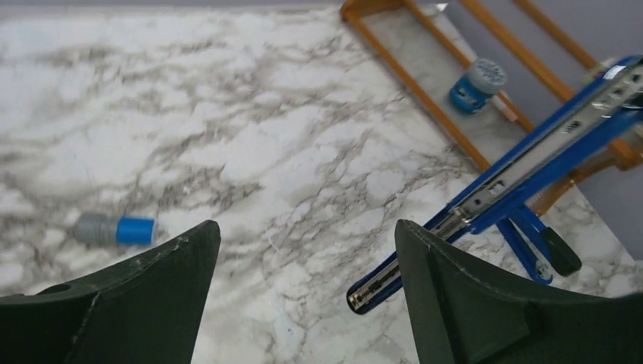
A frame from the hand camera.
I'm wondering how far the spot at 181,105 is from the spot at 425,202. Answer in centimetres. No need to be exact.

Straight line: 36 centimetres.

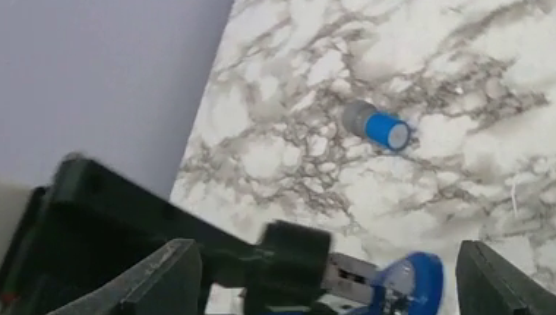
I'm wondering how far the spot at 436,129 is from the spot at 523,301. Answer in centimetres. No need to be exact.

Straight line: 44 centimetres.

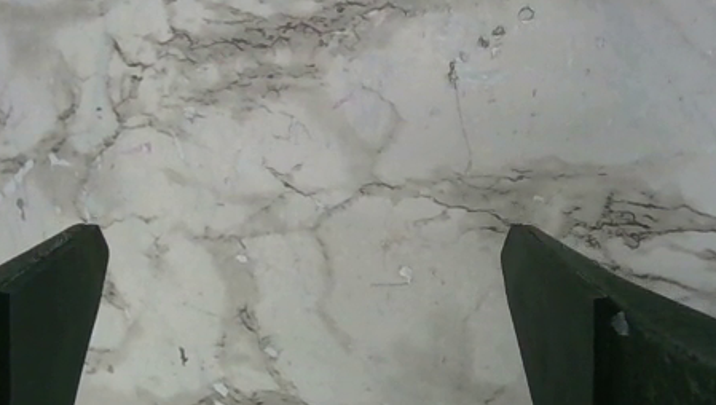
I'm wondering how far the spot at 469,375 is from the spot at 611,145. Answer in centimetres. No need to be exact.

Straight line: 11 centimetres.

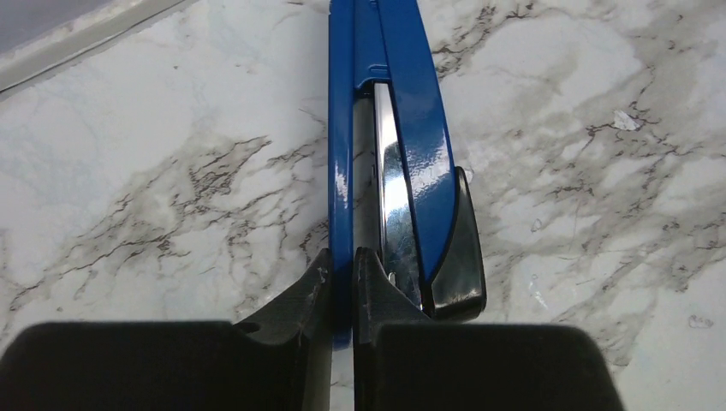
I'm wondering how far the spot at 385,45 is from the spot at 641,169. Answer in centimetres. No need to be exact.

Straight line: 14 centimetres.

